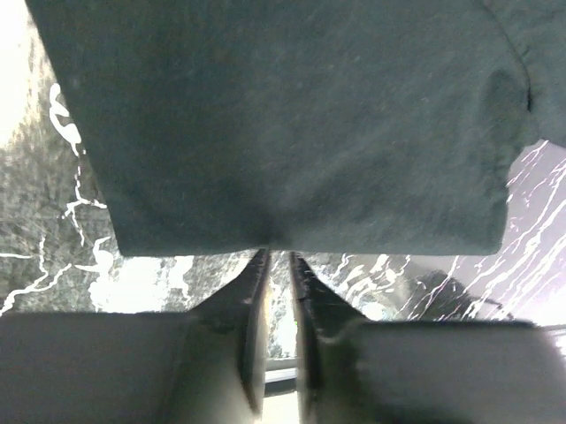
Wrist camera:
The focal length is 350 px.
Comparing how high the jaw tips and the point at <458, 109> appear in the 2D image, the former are lower.
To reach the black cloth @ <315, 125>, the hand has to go right.
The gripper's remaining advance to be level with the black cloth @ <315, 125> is 3.4 centimetres.
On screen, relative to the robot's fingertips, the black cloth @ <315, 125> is higher.
